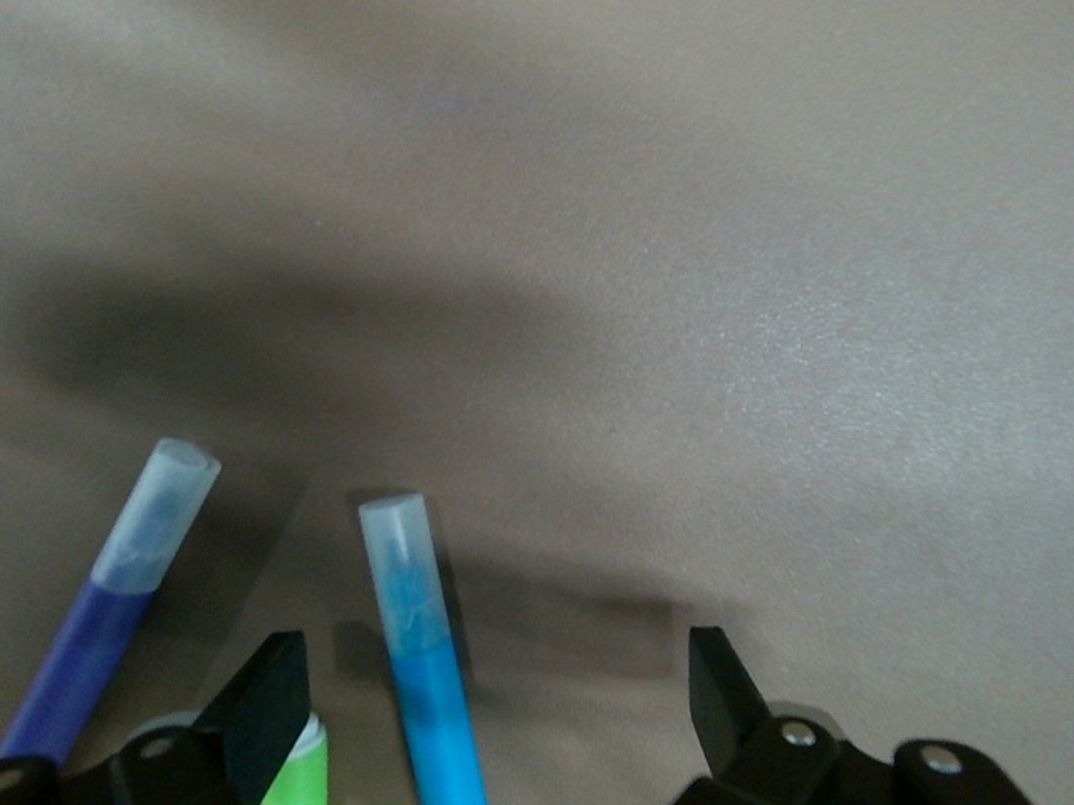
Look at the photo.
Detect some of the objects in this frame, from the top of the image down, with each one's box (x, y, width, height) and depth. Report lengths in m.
- blue marker: [0, 439, 220, 327], 0.153 m
- blue marker: [359, 493, 128, 312], 0.149 m

